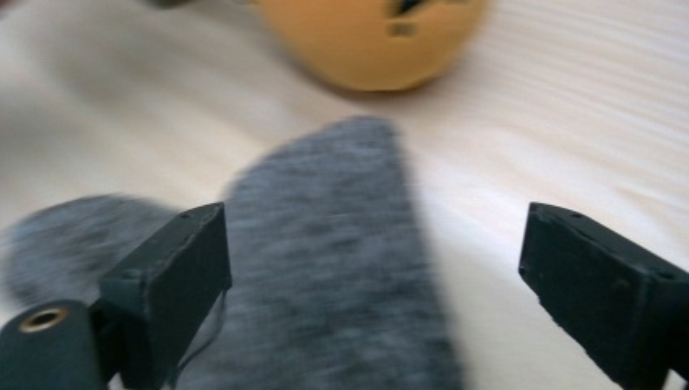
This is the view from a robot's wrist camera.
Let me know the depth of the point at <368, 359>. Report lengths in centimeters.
~14.0 centimeters

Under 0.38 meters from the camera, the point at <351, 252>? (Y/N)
Y

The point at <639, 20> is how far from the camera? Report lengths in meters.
~0.222 meters

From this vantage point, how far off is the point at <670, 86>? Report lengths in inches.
~7.7 inches

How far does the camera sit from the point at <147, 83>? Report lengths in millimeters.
~244 millimeters

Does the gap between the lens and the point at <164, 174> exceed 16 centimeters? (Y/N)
Y

